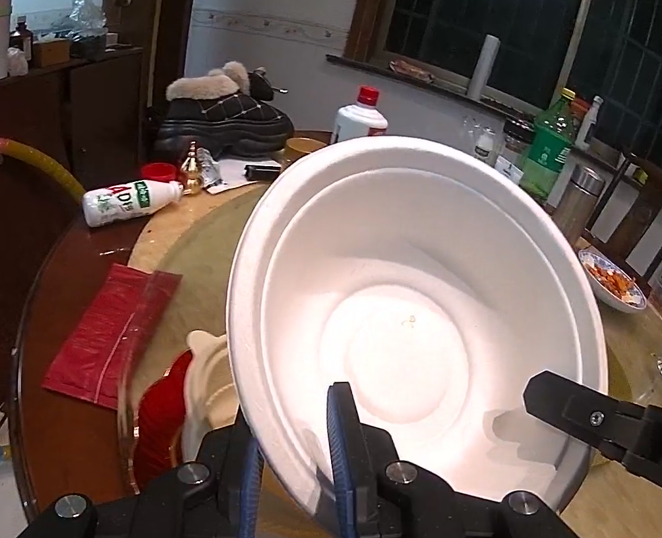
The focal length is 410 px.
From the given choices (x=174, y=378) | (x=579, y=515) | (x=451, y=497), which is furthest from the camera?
(x=579, y=515)

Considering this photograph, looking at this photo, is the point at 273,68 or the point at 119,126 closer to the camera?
the point at 119,126

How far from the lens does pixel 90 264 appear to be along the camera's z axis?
433 mm

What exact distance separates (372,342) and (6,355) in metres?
1.320

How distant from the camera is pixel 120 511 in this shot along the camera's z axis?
2.54 inches

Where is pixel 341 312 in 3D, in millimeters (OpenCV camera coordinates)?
(4, 17, 161)

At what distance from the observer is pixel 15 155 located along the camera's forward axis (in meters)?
0.837

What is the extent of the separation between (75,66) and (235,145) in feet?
2.746

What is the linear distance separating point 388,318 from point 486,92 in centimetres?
180.7

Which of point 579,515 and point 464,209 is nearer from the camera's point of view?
point 464,209

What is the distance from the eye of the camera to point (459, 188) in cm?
16.4

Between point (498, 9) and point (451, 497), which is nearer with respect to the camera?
point (451, 497)

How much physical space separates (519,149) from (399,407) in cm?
70.1

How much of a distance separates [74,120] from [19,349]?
113.5cm

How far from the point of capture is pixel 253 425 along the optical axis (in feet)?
0.300

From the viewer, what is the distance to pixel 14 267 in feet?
3.147

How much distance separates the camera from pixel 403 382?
0.159 metres

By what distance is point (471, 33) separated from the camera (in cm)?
153.9

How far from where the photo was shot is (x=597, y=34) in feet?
4.328

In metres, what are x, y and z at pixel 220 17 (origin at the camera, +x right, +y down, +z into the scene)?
(-0.502, -1.227, 1.644)

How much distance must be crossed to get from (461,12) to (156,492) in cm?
198.8

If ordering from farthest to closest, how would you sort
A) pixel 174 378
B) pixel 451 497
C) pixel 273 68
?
pixel 273 68
pixel 174 378
pixel 451 497

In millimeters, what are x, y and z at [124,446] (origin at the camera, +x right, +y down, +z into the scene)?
(-161, 139, 269)
